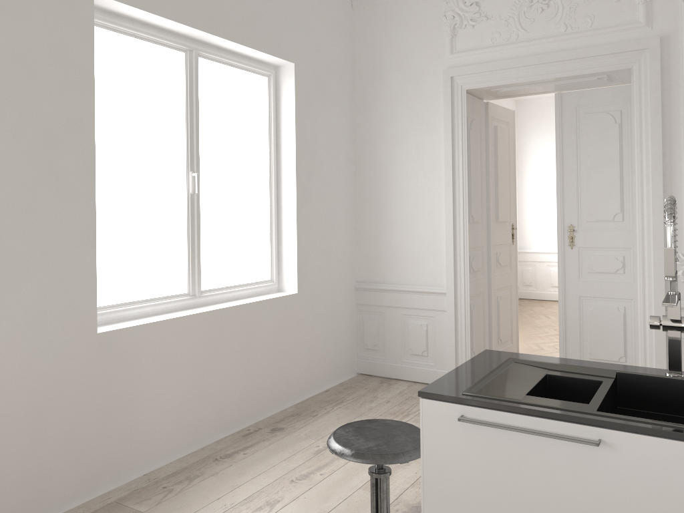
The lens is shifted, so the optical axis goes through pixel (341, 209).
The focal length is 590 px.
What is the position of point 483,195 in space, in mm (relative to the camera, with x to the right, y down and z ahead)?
(1240, -122, 5184)

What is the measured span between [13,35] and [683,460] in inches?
119

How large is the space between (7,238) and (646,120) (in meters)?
3.93

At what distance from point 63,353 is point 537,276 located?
8056mm

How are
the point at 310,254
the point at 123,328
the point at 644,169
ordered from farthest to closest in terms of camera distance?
the point at 310,254 > the point at 644,169 > the point at 123,328

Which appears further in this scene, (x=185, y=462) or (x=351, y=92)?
(x=351, y=92)

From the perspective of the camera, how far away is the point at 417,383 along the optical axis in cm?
495

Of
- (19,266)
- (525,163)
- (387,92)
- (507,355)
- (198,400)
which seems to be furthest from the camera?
(525,163)

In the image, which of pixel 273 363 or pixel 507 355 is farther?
pixel 273 363

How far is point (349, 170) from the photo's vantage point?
17.1 ft

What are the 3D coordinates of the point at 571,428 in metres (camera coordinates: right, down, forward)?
(0.60, 0.57, 1.54)

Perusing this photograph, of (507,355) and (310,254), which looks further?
(310,254)

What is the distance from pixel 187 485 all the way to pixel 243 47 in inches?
109

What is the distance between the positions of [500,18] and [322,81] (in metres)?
1.49

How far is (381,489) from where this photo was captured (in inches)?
87.2

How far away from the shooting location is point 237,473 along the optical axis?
3.26 metres

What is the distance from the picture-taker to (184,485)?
10.2 feet

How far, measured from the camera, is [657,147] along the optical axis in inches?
157

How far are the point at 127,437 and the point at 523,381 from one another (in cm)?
230

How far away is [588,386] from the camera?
75.1 inches

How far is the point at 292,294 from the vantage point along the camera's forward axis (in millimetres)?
4480

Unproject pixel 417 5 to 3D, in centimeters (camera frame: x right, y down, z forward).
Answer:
(64, -172, 498)

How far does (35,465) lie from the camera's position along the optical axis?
2768 mm
